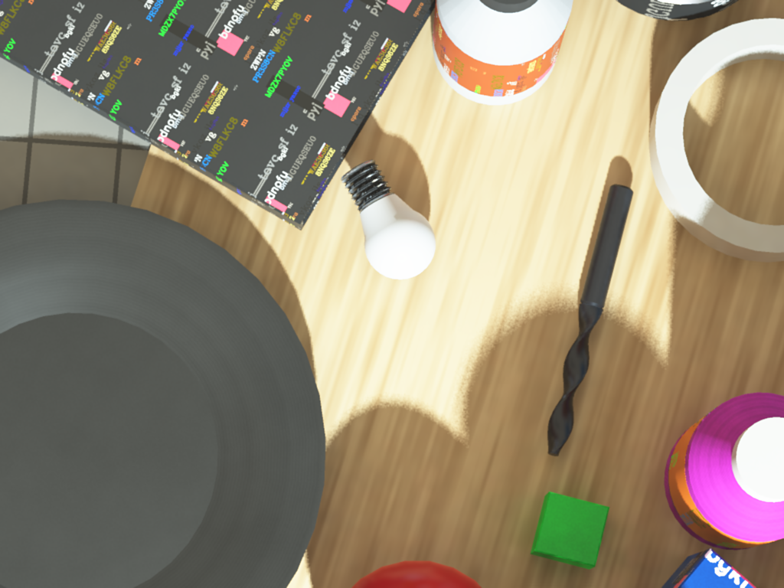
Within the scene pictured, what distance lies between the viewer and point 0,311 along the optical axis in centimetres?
100.9

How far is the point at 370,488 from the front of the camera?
1007 mm

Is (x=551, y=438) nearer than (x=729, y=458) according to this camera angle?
No

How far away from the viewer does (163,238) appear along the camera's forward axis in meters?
1.003

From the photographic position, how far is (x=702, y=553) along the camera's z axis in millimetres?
948

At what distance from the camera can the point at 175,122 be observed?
1013mm

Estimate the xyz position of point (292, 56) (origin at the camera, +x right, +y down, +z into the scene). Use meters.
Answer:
(-0.042, -0.099, 1.018)

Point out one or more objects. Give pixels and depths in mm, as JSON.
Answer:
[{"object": "bulb", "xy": [389, 225], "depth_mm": 995}]

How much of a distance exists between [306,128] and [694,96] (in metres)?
0.165

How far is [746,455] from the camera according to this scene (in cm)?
89.5

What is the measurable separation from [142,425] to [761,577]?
0.859 ft

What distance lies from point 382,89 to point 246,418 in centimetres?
15.1

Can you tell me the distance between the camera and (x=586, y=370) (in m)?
1.007

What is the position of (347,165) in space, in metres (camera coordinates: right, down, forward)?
(-0.018, -0.054, 1.027)

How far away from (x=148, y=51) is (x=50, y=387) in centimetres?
14.5

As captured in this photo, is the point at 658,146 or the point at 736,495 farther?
the point at 658,146

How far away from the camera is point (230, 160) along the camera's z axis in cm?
101.1
